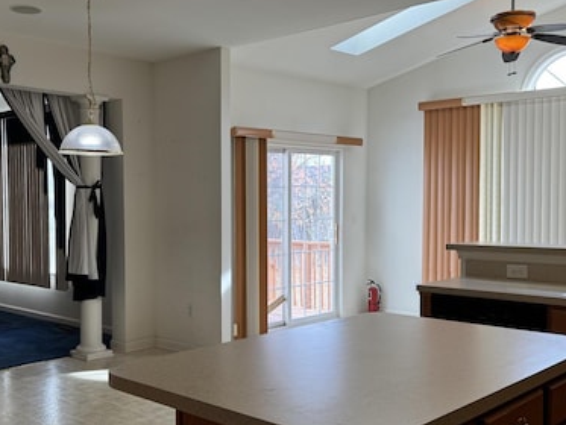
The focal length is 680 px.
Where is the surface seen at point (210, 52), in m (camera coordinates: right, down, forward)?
(-0.63, -1.37, 5.80)

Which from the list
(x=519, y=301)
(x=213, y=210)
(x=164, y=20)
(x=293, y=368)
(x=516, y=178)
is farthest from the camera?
(x=516, y=178)

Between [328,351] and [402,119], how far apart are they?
244 inches

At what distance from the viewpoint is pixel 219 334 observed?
5.74 metres

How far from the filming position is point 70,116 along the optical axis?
5891 millimetres

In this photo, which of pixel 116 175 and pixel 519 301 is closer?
pixel 519 301

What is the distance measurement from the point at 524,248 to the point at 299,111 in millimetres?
3772

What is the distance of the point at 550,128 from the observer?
23.7 feet

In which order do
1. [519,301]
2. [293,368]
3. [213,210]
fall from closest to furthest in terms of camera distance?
[293,368] < [519,301] < [213,210]

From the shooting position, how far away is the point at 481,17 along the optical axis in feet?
23.1

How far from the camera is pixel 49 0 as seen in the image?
426 cm

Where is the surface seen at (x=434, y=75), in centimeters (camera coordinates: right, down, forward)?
(169, -155, 795)

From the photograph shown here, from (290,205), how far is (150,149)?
1.85 m

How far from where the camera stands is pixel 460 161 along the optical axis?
772cm

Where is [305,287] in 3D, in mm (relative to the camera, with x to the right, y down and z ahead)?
(246, 849, 7679)

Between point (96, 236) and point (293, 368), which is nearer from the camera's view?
point (293, 368)

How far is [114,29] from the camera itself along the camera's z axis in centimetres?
503

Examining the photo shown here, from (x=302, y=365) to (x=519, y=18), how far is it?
13.3ft

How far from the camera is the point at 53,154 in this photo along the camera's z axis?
5621mm

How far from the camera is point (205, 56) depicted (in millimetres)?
5839

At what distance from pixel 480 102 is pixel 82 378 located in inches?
197

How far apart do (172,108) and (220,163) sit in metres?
0.80

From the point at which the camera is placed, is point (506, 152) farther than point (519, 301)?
Yes
